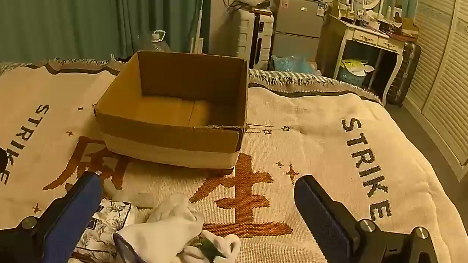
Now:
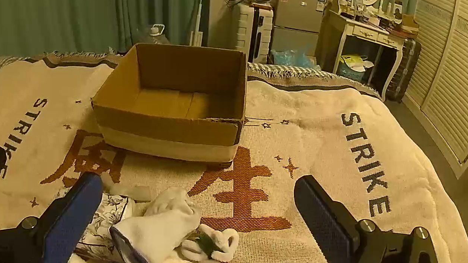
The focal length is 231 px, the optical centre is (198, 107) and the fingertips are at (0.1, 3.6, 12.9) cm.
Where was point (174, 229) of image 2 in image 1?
[176, 235]
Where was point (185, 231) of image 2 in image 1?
[187, 237]
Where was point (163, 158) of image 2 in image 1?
[165, 165]
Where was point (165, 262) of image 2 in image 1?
out of view
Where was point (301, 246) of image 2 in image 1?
[302, 251]
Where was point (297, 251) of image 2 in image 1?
[298, 257]
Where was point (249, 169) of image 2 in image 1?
[251, 175]
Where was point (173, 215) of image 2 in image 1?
[175, 222]
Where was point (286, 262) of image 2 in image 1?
out of view
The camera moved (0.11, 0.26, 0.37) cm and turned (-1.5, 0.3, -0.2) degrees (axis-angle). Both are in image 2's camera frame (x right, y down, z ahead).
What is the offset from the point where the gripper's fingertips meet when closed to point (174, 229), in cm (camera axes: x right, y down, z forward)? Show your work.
In image 1: (176, 235)
Lens distortion: too large to triangulate
Estimated depth ~ 20.9 cm
Right of the camera ~ -2.5 cm
Down from the camera ~ 12.3 cm
From the fingertips = (right, down, depth) - fingertips = (-2.5, 12.3, 20.9) - (0.1, 3.6, 12.9) = (-2.6, 8.7, 8.0) cm
Would the fingertips close on that exact spot? no
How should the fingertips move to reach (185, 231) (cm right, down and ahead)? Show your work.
In image 1: (187, 237)
Lens distortion: too large to triangulate
Estimated depth ~ 21.6 cm
Right of the camera ~ -1.4 cm
Down from the camera ~ 12.8 cm
From the fingertips = (right, down, depth) - fingertips = (-1.4, 12.8, 21.6) - (0.1, 3.6, 12.9) = (-1.5, 9.2, 8.7) cm
Would the fingertips close on that exact spot? no
